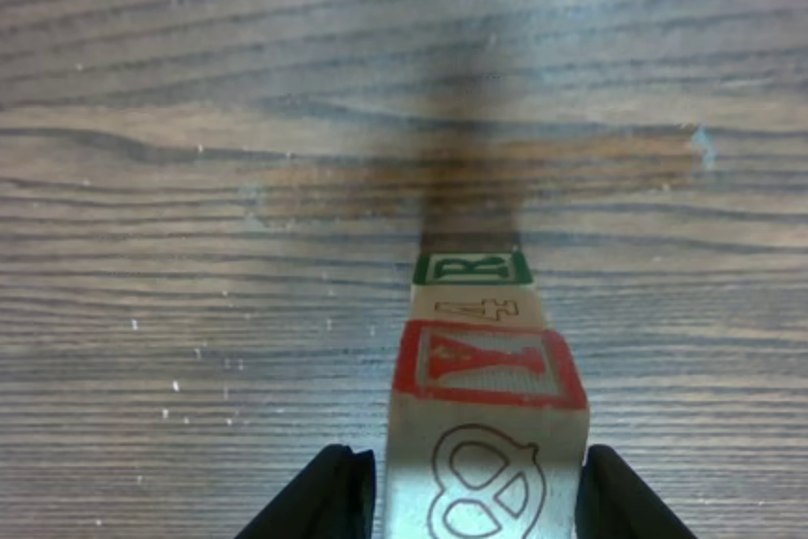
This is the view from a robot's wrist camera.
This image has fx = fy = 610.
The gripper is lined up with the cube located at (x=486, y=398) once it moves 0.6 cm right and 1.6 cm up.
